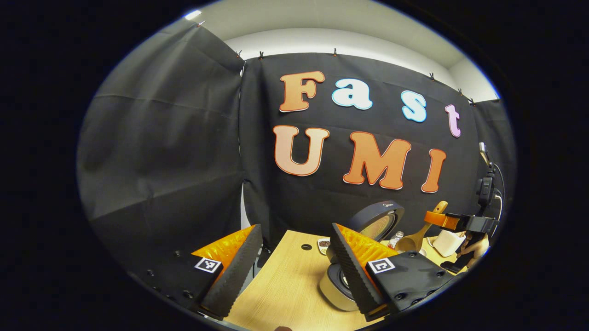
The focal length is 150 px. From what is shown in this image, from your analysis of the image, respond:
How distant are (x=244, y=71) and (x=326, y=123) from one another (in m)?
0.764

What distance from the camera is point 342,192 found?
77.5cm

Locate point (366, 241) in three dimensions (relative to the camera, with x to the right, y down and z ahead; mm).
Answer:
(61, 70, 97)

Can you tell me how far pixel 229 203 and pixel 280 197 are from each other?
33.1 cm

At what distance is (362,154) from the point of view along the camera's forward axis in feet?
2.329

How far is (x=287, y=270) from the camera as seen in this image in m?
0.470

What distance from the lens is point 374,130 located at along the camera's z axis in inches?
27.03

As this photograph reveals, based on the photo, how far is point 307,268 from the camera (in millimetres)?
488

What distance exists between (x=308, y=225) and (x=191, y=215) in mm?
696

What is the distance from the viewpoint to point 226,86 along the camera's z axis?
696 mm

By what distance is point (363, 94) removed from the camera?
0.680 metres

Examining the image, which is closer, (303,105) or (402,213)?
(402,213)

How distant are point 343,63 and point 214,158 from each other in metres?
1.015

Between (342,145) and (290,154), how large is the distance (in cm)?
29.9

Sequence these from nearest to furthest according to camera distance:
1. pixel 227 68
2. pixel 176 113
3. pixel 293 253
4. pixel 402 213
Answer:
1. pixel 402 213
2. pixel 176 113
3. pixel 293 253
4. pixel 227 68

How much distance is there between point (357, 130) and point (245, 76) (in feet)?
2.840

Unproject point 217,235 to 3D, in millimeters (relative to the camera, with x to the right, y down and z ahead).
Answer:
(-434, 440, 674)

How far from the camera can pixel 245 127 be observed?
88.1 cm

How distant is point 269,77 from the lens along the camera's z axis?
807 mm

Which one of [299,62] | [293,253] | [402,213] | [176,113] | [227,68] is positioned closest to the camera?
[402,213]

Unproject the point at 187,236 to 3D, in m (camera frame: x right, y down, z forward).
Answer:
(-0.481, 0.358, 0.466)

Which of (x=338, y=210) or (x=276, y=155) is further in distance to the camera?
(x=276, y=155)

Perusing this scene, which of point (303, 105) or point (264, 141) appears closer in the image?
point (303, 105)
